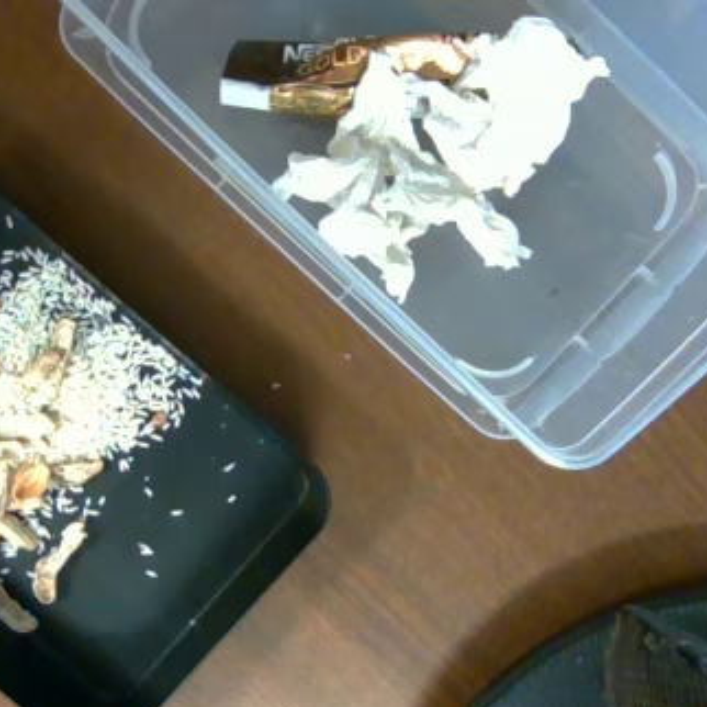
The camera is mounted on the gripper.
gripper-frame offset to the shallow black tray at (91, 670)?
Left by 9.5 cm, down by 22.9 cm, forward by 20.9 cm.

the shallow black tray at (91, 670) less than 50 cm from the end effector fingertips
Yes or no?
Yes.

